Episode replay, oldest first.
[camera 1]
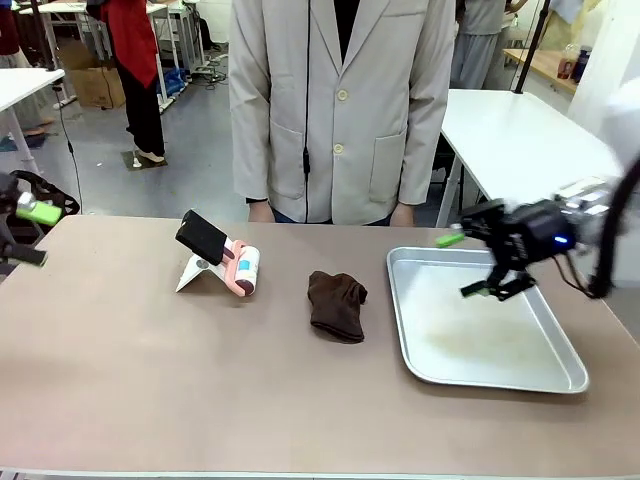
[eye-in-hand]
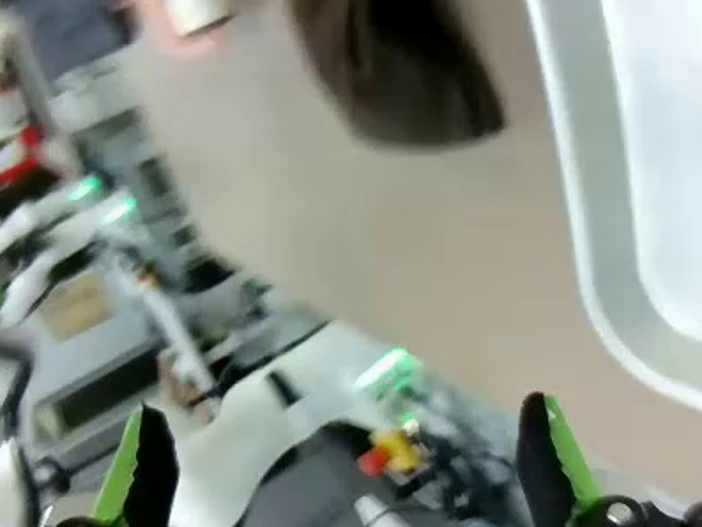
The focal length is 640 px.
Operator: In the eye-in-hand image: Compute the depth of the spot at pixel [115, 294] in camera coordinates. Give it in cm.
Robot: 321.1 centimetres
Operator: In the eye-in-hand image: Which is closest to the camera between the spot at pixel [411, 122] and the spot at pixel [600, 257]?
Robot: the spot at pixel [600, 257]
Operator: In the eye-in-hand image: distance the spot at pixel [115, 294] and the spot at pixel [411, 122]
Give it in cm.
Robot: 317.5 centimetres
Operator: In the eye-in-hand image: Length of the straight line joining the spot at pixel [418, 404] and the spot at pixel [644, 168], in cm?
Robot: 66.4 centimetres
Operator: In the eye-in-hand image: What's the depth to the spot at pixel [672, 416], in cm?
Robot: 29.9 centimetres
